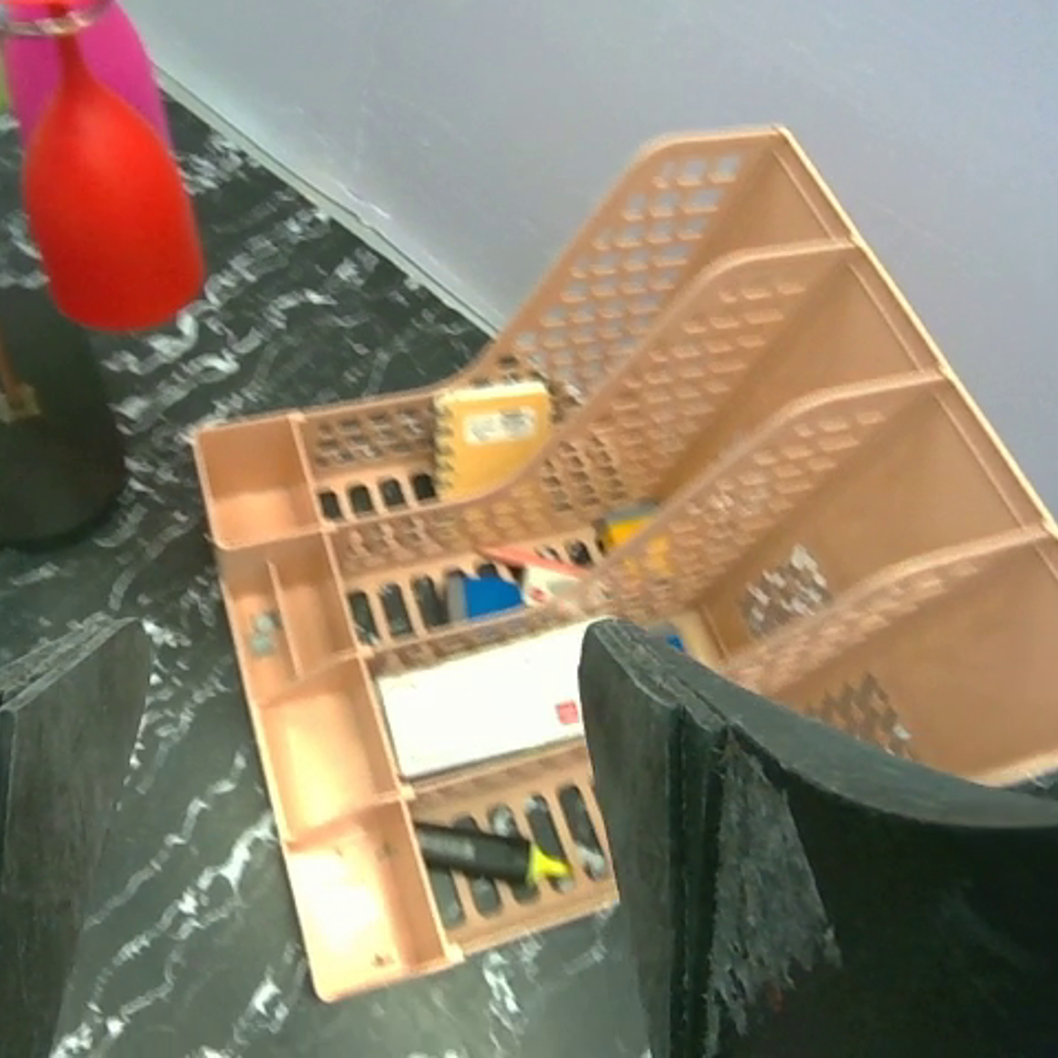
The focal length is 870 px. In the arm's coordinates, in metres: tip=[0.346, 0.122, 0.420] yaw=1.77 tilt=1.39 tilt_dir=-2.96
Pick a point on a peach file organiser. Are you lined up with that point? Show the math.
Peach file organiser: at (849, 549)
Spot straight below the gripper: (286, 907)
Gap right in the image ≈ 0.282 m
Gap up in the image ≈ 0.159 m
Image right, in the arm's axes = (cos(yaw), sin(yaw)) = (cos(1.77), sin(1.77)) = (-0.198, 0.980)
Image up, in the arm's axes = (-sin(yaw), cos(yaw)) = (-0.980, -0.198)
Move = gap right × image right + gap up × image up = 0.282 × (-0.198, 0.980) + 0.159 × (-0.980, -0.198) = (-0.212, 0.245) m
Target = tip + move = (0.346, 0.122) + (-0.212, 0.245) = (0.134, 0.367) m
Length of the move = √((-0.212)² + 0.245²) = 0.324 m
Lined up (within 0.02 m)? 0.324 ≥ 0.02, so no
